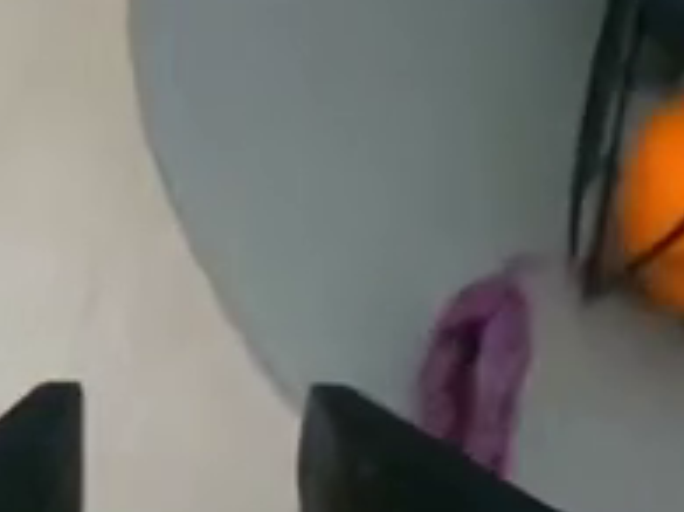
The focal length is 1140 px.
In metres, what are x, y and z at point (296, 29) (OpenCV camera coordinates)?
(-0.014, -0.061, 0.310)

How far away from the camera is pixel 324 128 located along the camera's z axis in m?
0.300

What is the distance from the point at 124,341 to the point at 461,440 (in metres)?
0.081

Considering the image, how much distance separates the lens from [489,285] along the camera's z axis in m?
0.272

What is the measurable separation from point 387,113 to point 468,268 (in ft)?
0.150

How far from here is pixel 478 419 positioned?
263mm

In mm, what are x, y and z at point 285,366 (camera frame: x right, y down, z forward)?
(-15, 26, 274)

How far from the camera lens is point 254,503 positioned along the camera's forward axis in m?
0.261

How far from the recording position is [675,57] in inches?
12.01

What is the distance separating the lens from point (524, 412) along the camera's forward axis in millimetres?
275

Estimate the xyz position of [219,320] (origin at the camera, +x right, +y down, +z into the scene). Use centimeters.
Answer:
(-3.1, 1.6, 27.8)

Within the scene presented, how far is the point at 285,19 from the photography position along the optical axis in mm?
311

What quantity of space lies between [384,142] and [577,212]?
49 millimetres

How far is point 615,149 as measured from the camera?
29.5 centimetres

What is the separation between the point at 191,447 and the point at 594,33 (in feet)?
0.505

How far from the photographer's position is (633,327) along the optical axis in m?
0.288
